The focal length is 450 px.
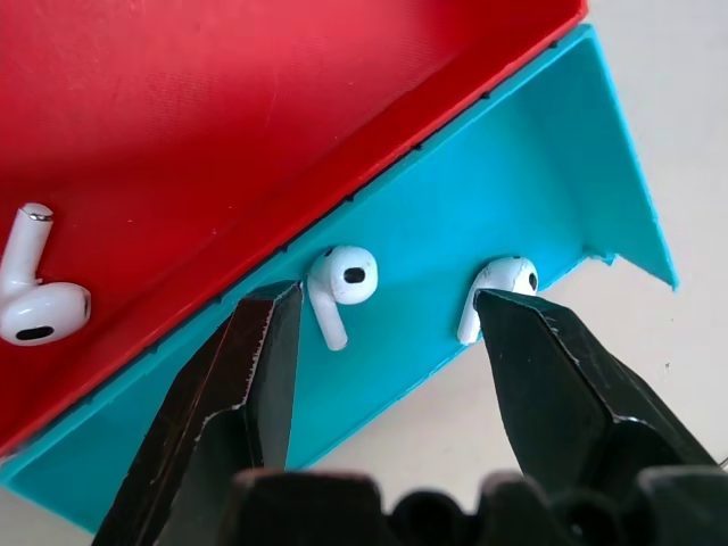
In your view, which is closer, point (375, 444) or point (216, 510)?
point (216, 510)

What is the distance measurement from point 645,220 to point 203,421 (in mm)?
109

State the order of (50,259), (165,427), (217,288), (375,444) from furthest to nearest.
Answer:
(375,444) > (50,259) > (217,288) > (165,427)

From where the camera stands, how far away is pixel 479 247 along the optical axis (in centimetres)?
13.1

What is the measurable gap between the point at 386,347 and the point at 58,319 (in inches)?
3.32

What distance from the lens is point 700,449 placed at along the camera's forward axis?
0.198 feet

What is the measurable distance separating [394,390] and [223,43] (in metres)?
0.11

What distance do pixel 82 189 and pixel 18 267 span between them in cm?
2.2

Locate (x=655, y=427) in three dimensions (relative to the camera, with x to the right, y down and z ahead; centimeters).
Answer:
(4.1, 2.1, 6.1)

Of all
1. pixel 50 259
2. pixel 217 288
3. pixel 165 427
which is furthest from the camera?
pixel 50 259

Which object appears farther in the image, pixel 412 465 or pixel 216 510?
pixel 412 465

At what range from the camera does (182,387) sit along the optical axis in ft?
0.22

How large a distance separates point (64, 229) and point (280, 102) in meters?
0.06

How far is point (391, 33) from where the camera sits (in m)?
0.11

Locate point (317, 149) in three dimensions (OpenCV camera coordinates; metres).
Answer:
(-0.010, -0.030, 0.111)

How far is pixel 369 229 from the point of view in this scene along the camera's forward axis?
120mm

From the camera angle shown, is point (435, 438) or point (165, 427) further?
point (435, 438)

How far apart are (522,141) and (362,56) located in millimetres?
49

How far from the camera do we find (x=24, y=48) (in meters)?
0.09

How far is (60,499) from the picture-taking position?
99 mm

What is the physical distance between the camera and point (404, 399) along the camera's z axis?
0.474 ft

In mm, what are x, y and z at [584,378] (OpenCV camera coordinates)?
(34, 16, 67)

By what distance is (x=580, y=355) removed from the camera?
2.76 inches
